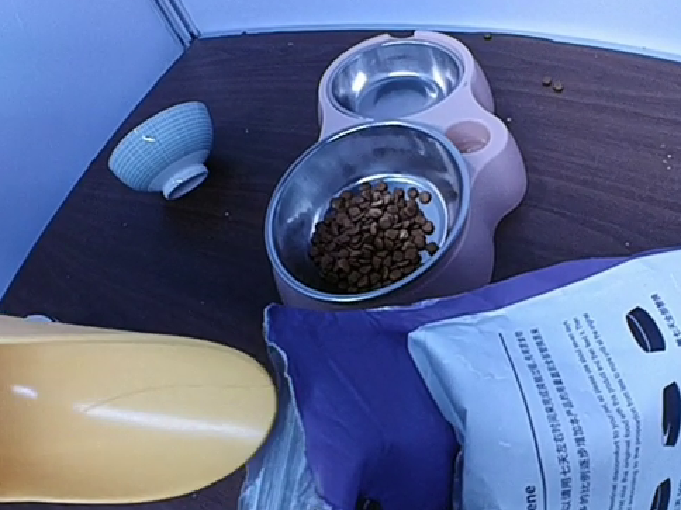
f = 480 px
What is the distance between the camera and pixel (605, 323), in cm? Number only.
12.5

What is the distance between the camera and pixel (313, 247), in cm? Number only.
34.2

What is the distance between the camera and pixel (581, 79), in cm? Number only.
39.3

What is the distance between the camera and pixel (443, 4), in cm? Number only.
48.7

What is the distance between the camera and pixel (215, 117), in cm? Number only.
52.2

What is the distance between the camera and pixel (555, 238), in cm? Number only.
31.8

